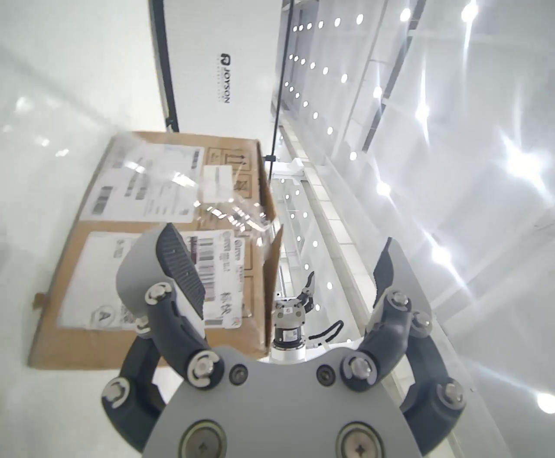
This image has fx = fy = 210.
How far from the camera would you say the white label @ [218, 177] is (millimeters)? 218 millimeters
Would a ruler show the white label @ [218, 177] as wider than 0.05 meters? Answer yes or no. No
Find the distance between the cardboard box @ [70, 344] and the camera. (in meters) 0.128 meters
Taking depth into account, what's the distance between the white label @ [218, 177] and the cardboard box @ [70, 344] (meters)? 0.177 meters
